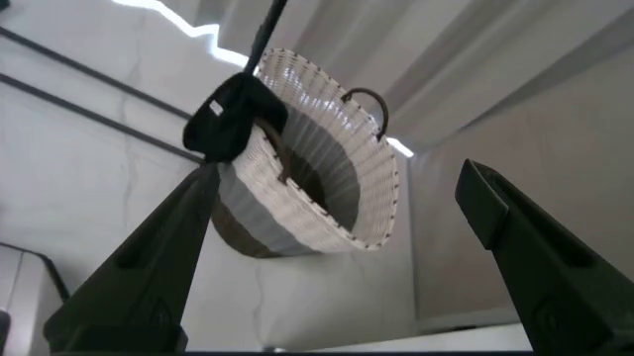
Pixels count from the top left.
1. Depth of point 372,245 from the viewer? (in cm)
about 65.7 centimeters
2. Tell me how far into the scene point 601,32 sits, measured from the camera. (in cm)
about 99.3 centimeters
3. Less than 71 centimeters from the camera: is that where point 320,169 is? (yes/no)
no
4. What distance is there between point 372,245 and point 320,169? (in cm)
about 41.0 centimeters
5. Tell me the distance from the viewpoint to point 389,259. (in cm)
about 127.7 centimeters
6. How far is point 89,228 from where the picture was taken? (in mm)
about 801 millimeters
